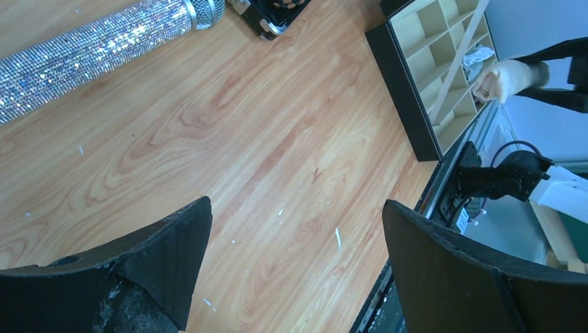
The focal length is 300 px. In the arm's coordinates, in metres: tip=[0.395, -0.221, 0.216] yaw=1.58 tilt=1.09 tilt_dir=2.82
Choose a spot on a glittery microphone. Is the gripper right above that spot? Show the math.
Glittery microphone: pixel (55, 66)
Where the gripper would land: (194, 201)
Error right in the image ≈ -0.120 m
Error up in the image ≈ 0.102 m
Image right, in the arm's axes = (cos(yaw), sin(yaw)) = (cos(1.58), sin(1.58)) = (-0.009, 1.000)
Image up, in the arm's axes = (-sin(yaw), cos(yaw)) = (-1.000, -0.009)
Move = error right × image right + error up × image up = -0.120 × (-0.009, 1.000) + 0.102 × (-1.000, -0.009) = (-0.101, -0.121) m
New position = tip + move = (0.395, -0.221) + (-0.101, -0.121) = (0.294, -0.342) m
Distance to move = √((-0.101)² + (-0.121)²) = 0.158 m
Lined up (within 0.02 m)? 0.158 ≥ 0.02, so no
